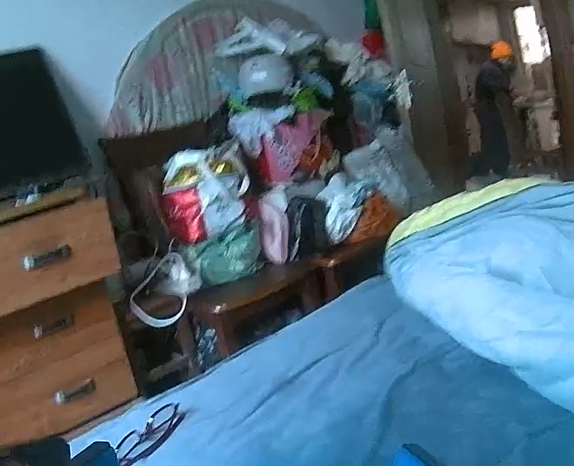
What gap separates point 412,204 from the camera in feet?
6.941

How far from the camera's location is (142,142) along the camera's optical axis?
1.811m

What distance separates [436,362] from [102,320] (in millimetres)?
925

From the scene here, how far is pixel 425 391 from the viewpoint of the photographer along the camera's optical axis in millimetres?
693

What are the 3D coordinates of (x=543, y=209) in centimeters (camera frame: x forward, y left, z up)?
(89.8, -46.2, 5.7)

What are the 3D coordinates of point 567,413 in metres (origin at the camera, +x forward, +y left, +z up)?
(0.577, -0.354, -0.210)

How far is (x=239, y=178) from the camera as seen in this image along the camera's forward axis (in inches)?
68.22

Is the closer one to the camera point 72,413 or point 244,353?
point 244,353

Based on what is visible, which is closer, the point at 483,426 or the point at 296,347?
the point at 483,426

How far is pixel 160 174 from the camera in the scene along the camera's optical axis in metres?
1.812

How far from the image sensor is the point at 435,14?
111.41 inches

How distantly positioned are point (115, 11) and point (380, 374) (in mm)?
1644

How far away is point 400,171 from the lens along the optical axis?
2.162 meters

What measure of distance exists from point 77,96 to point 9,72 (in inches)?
10.41

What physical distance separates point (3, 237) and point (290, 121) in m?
1.138

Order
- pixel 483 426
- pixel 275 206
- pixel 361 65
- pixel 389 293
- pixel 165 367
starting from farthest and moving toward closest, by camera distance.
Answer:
pixel 361 65 → pixel 275 206 → pixel 165 367 → pixel 389 293 → pixel 483 426

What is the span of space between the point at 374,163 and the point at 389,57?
0.680 metres

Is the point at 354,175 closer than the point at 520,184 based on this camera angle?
No

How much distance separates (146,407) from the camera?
2.500 ft

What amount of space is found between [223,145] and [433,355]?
3.880ft

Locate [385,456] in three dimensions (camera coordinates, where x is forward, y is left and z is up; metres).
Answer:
(0.566, -0.115, -0.251)

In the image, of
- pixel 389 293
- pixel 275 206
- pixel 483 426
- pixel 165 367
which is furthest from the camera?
pixel 275 206

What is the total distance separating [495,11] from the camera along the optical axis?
4941mm
